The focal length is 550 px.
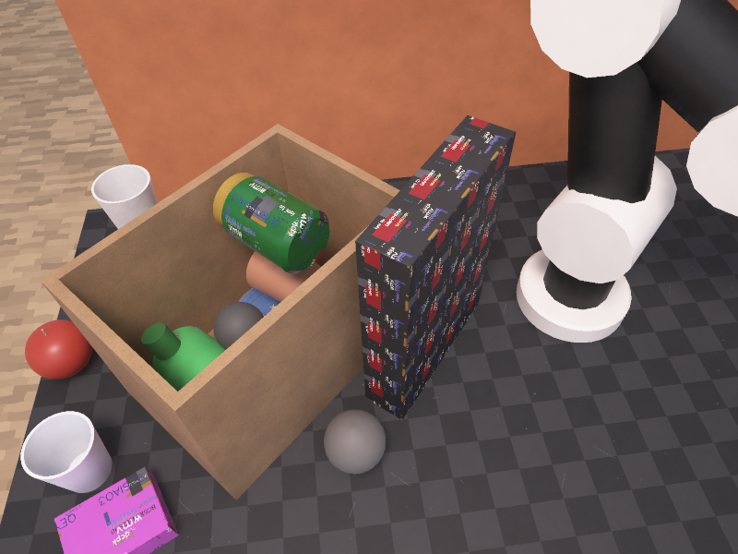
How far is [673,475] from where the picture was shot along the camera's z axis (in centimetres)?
59.9

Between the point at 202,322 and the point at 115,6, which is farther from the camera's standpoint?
the point at 115,6

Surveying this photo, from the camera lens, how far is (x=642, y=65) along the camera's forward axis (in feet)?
1.529

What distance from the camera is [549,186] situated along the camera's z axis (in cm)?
88.6

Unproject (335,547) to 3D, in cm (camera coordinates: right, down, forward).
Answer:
(-3.4, 27.4, 56.3)

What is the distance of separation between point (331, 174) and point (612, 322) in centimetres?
38.8

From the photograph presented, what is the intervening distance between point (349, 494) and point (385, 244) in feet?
0.996

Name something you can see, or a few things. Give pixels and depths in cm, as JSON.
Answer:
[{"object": "jar", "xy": [271, 222], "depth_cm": 54.6}, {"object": "cylinder", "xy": [160, 341], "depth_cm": 59.3}, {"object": "box", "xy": [119, 519], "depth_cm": 55.5}, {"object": "cup", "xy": [64, 451], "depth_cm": 60.7}]

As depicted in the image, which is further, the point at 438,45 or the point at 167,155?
the point at 167,155

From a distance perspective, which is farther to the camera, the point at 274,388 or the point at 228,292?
the point at 228,292

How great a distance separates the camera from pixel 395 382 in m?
0.586

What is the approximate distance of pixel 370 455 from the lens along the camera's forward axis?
0.569 meters

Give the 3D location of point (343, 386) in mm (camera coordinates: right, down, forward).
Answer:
(-31, 132, 671)

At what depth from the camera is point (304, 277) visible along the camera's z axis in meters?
0.623

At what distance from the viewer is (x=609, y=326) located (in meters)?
0.682

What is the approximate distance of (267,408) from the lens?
21.30 inches

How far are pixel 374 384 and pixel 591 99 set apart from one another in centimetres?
36.2

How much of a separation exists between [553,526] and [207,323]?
467 millimetres
